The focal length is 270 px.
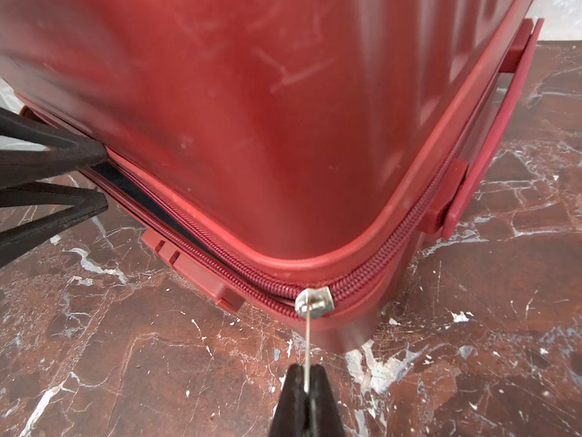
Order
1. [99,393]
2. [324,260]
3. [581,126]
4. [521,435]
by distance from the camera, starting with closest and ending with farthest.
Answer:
1. [324,260]
2. [521,435]
3. [99,393]
4. [581,126]

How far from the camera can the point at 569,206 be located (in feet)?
0.727

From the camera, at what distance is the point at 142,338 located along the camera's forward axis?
0.257 m

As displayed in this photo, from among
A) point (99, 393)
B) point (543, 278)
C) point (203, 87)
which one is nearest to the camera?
point (203, 87)

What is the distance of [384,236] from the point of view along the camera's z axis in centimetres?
9.0

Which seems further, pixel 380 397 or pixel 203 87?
pixel 380 397

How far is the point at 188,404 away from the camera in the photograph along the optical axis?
214 millimetres

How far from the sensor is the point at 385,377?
0.189 meters

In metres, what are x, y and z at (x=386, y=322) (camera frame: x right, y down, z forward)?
(0.078, 0.078, 0.209)

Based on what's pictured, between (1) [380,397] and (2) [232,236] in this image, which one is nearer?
(2) [232,236]

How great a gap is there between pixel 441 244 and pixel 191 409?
0.806 ft

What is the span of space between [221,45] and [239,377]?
8.88 inches

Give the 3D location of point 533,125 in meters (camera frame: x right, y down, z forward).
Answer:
(0.265, -0.094, 0.278)

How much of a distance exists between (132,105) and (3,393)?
1.144ft

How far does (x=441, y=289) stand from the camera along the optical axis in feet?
0.694

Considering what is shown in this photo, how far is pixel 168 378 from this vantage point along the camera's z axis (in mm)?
230

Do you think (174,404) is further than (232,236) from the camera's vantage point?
Yes

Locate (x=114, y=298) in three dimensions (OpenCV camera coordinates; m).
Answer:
(-0.187, 0.079, 0.291)

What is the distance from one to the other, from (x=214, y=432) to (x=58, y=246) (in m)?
0.315

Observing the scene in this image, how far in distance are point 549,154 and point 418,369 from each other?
0.242 meters

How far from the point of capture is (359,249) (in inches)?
3.31

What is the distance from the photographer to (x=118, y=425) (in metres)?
0.220

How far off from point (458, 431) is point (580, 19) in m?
0.484
